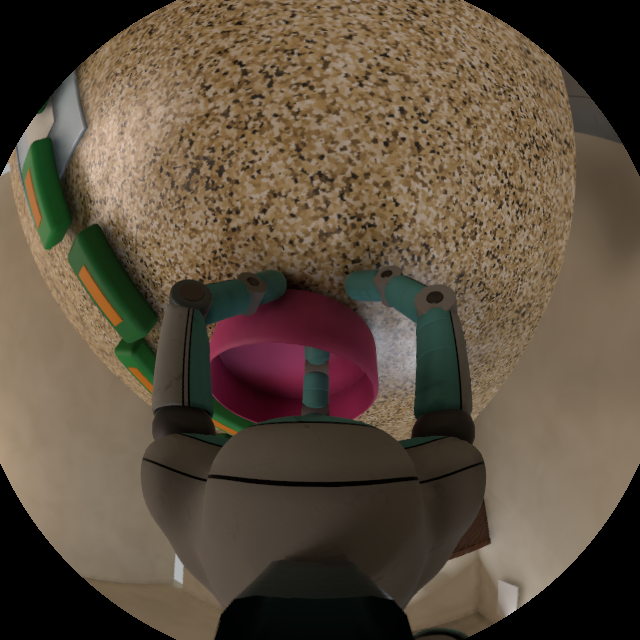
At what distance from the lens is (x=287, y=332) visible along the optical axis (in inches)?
5.10

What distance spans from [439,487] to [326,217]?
0.145 meters

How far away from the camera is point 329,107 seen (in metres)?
0.079

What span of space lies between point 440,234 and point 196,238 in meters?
0.183

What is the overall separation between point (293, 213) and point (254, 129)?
0.064m

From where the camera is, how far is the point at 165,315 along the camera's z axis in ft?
0.249

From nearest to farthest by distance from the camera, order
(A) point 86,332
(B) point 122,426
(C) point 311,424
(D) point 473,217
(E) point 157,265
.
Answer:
(C) point 311,424
(D) point 473,217
(E) point 157,265
(A) point 86,332
(B) point 122,426

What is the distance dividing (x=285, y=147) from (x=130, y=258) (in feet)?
0.558

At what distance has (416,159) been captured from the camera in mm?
98

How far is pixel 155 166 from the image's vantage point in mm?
91

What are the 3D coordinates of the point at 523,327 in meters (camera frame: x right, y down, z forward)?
(0.274, 0.010, 0.191)

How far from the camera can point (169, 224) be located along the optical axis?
0.404ft

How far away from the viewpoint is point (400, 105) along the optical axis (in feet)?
0.242

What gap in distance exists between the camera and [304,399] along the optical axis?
0.531ft

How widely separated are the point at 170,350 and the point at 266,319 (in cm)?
7.7

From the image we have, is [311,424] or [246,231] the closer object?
[311,424]

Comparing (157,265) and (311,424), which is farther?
(157,265)

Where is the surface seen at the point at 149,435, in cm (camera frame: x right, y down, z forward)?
(-189.4, 128.3, 155.2)

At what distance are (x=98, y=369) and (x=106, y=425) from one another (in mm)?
544

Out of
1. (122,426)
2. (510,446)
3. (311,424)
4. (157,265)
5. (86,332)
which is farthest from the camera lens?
(122,426)

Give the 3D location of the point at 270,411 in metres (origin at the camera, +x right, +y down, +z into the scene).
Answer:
(-0.061, 0.113, 0.240)

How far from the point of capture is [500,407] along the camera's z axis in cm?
93.1

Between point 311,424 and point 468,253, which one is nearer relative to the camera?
point 311,424
